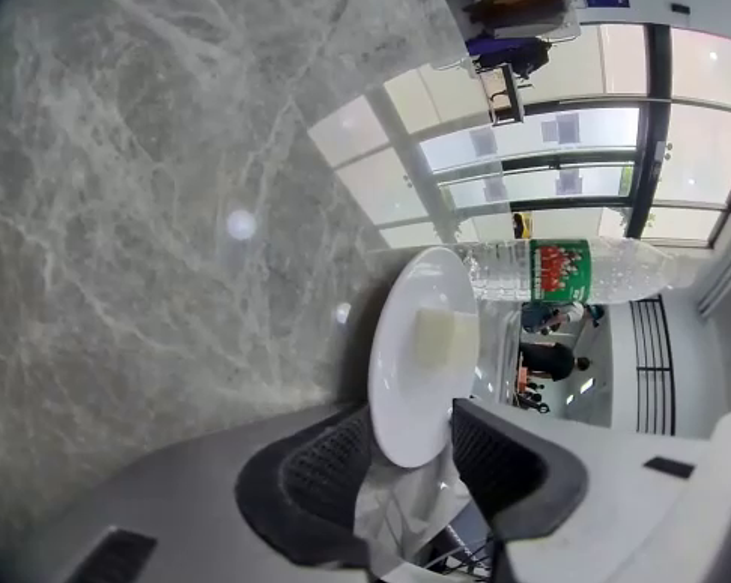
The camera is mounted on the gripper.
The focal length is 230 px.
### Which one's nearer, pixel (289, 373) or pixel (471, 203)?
pixel (289, 373)

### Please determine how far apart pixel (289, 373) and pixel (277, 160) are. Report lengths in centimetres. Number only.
7.9

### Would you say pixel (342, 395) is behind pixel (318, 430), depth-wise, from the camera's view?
Yep

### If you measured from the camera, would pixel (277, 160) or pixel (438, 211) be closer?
pixel (277, 160)

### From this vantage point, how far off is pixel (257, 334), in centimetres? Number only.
7.6

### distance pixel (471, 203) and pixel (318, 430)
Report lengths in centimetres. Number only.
27.1

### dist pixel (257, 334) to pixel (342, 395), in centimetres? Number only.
5.1

